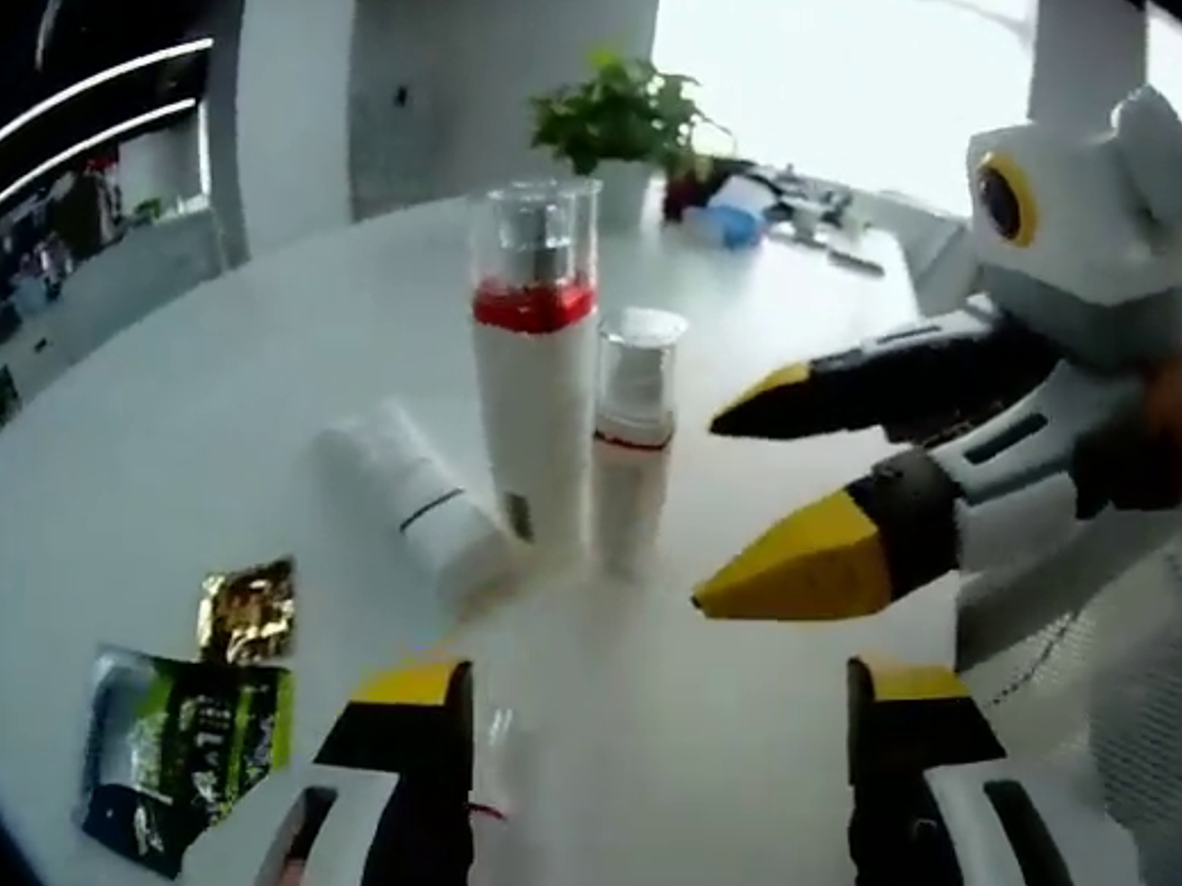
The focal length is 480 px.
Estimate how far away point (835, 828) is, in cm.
13.3
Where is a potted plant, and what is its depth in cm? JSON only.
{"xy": [619, 116], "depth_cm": 70.4}
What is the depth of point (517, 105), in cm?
197.6
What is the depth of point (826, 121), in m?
1.61
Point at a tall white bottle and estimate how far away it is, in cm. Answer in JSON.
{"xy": [535, 355], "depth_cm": 15.7}
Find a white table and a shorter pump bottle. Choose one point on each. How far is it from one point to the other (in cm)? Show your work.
White table: at (687, 673), depth ≈ 18.8 cm
Shorter pump bottle: at (637, 435), depth ≈ 16.7 cm
Offset in the image plane ≈ 10.0 cm
Depth offset = 18.8 - 16.7 = 2.1 cm
Distance = √(offset in the image plane² + depth offset²) = √(10.0² + 2.1²) = 10.2 cm
